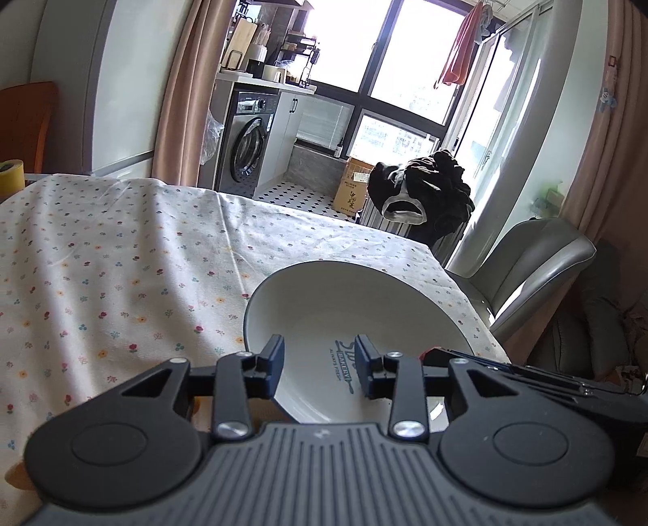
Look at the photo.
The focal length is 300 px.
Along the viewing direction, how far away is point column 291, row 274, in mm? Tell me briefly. Looking through the camera, point column 291, row 274 is about 272 millimeters away.
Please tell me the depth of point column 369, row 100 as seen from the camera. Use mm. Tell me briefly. In camera coordinates, point column 369, row 100 has a depth of 2343 millimeters.
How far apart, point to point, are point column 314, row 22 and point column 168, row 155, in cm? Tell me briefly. Point column 314, row 22 and point column 168, row 155 are 218.5 centimeters apart.
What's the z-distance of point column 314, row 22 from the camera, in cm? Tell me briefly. The range from the camera to point column 314, row 22 is 207.6 centimeters.
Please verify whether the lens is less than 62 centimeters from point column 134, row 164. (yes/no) no
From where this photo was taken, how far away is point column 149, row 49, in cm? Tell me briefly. Looking through the camera, point column 149, row 49 is about 66.9 centimeters away.
